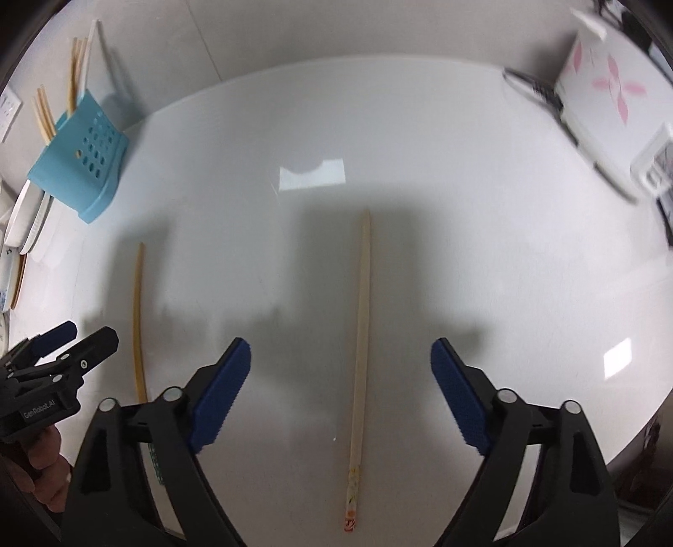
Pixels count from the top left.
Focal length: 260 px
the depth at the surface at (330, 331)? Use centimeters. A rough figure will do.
The camera is 16 cm from the surface at (330, 331).

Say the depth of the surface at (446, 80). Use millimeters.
It's about 237 mm away.

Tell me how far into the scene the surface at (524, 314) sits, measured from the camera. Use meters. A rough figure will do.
About 0.15 m.

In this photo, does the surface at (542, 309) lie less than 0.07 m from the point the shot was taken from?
nope

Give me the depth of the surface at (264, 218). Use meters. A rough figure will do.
I'd say 0.19 m.

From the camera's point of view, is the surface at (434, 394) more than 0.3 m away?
nope

